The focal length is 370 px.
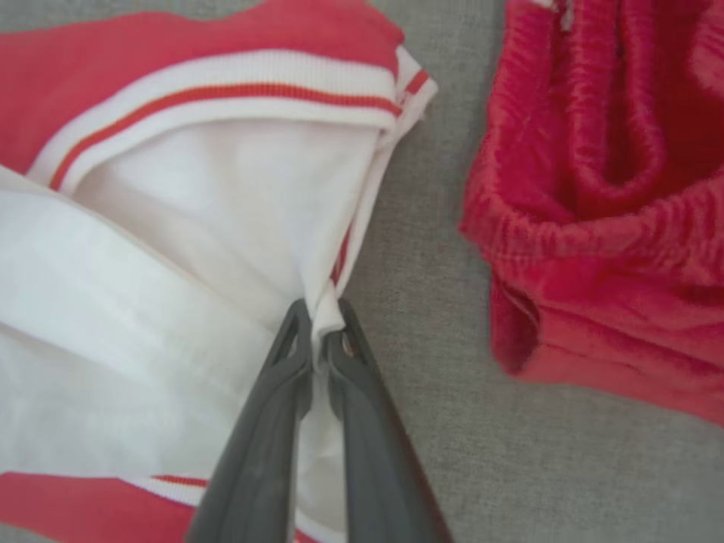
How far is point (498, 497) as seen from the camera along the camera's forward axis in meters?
0.121

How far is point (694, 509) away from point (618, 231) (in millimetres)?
116

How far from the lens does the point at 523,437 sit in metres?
0.119

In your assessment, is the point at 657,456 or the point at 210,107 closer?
the point at 210,107

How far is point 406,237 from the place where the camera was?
0.380 feet

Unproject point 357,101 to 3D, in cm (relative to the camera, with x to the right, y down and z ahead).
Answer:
(-0.1, -3.9, 8.5)

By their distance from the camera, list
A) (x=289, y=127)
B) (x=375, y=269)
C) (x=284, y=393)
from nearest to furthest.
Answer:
(x=284, y=393), (x=289, y=127), (x=375, y=269)

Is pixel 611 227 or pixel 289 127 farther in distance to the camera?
pixel 289 127

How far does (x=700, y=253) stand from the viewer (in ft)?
0.247

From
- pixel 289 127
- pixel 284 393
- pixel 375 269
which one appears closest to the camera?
pixel 284 393

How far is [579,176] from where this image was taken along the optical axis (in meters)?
0.094

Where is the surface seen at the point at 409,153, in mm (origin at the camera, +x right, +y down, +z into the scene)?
(14, -36, 116)

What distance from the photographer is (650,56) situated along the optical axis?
95 millimetres

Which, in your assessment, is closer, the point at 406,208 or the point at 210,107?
the point at 210,107

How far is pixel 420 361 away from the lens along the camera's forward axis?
0.382ft

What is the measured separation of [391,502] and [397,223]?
7.8cm

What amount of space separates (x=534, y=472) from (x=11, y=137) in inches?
7.11

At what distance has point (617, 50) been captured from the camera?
9.9 cm

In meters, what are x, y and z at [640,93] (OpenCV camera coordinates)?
(0.068, -0.043, 0.094)

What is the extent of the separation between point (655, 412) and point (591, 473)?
27mm

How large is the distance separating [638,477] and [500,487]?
43 millimetres

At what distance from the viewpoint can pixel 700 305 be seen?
3.29 inches

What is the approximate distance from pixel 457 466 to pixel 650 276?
0.252ft
